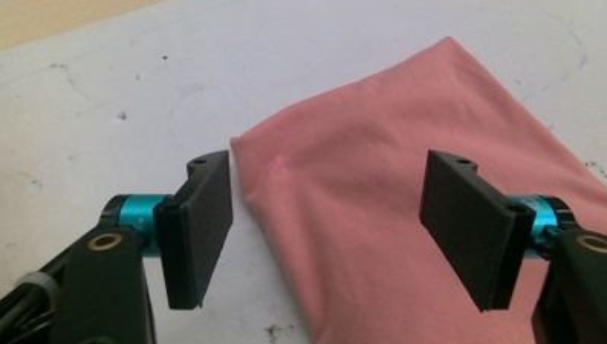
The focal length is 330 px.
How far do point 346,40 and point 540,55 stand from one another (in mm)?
146

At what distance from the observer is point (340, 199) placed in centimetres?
18.0

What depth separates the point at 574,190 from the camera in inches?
7.79

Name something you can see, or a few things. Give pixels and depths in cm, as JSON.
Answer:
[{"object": "cloth", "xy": [402, 202], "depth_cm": 18.1}]

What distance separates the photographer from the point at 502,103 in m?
0.222

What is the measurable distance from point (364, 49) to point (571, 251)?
202mm

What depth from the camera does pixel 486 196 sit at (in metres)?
0.080

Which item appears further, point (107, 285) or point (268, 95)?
point (268, 95)

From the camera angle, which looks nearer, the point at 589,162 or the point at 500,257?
the point at 500,257

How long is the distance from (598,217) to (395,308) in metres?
0.133

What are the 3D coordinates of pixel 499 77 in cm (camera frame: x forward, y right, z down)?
(23.5, 13.8, -6.7)

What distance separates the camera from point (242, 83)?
0.718 ft

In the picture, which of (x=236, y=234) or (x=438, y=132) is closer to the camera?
(x=236, y=234)

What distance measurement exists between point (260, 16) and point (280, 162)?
130 mm

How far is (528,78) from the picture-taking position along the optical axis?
236 mm

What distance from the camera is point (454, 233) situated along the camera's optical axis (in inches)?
3.59

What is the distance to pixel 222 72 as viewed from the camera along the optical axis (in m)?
0.222

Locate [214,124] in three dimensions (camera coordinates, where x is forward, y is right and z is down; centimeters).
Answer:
(20.3, -5.5, -2.9)
